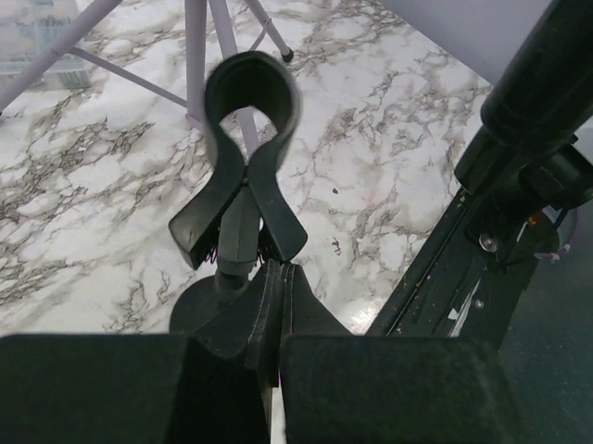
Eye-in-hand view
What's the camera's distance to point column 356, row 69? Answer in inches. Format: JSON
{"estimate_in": 25}

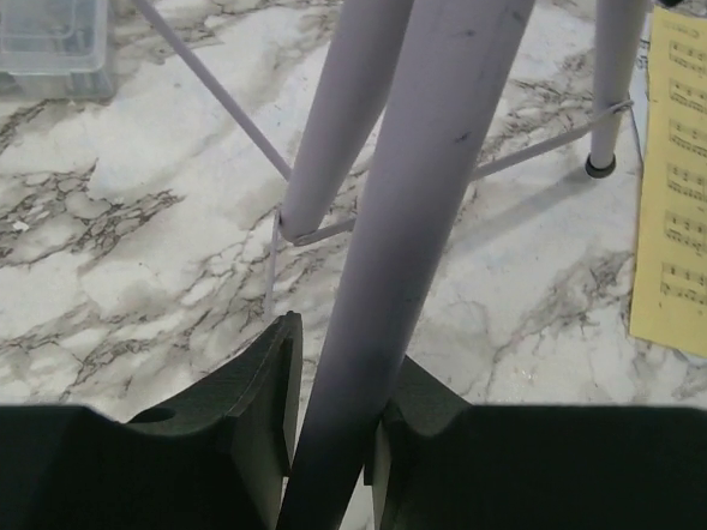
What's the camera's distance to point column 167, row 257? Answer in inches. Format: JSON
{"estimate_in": 11}

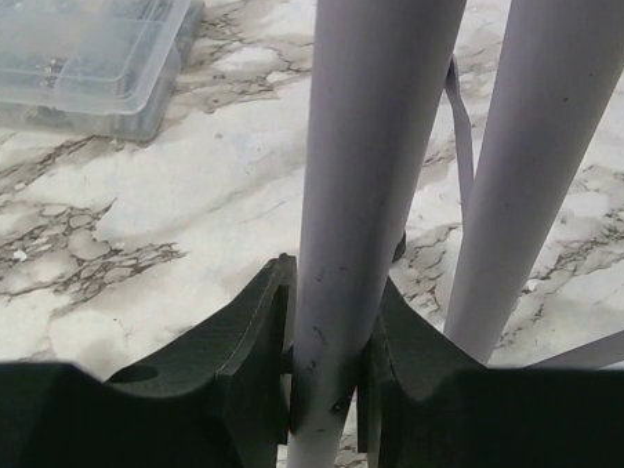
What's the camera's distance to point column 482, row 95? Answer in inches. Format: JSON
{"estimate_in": 14}

